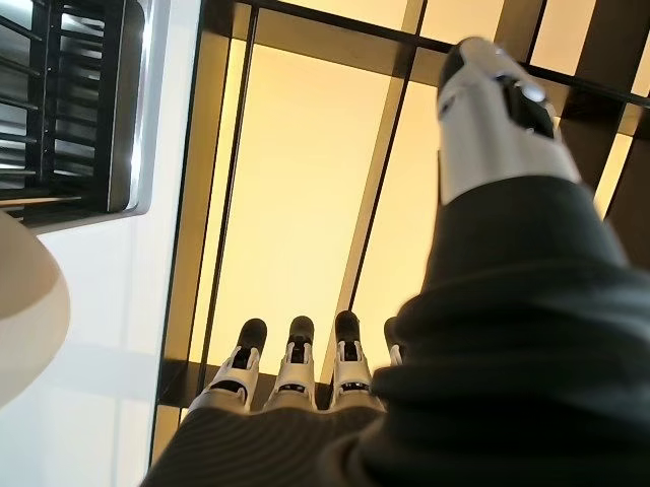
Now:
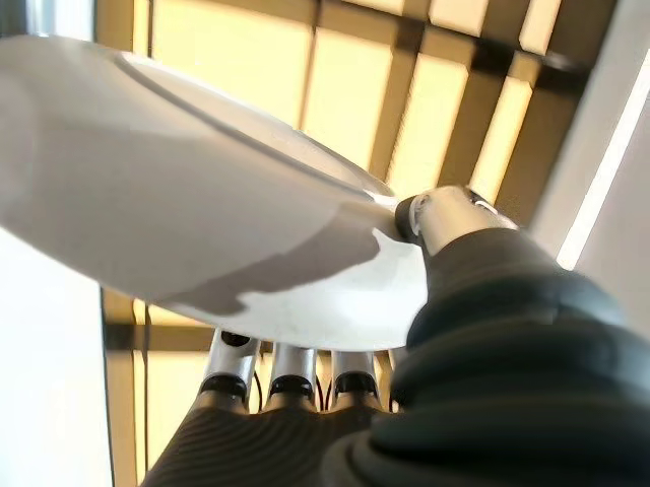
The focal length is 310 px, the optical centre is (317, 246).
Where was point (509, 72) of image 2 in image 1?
[620, 118]
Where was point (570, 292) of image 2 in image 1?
moved
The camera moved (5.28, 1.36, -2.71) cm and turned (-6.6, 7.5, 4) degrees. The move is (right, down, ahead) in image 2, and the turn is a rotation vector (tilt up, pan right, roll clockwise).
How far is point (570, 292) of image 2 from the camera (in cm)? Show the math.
Same point in image 1: it moved, so can't triangulate
Estimated depth ≈ 4.7 cm
